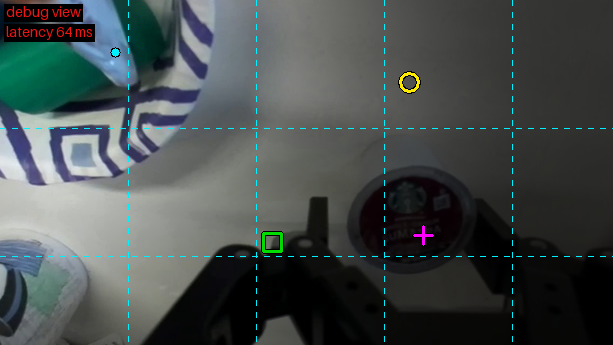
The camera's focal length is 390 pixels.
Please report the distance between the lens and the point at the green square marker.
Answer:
Approximately 210 millimetres.
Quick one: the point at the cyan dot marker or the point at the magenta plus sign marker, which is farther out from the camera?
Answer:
The point at the magenta plus sign marker.
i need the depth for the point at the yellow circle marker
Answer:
Approximately 172 millimetres.
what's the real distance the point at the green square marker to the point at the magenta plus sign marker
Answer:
Approximately 85 millimetres.
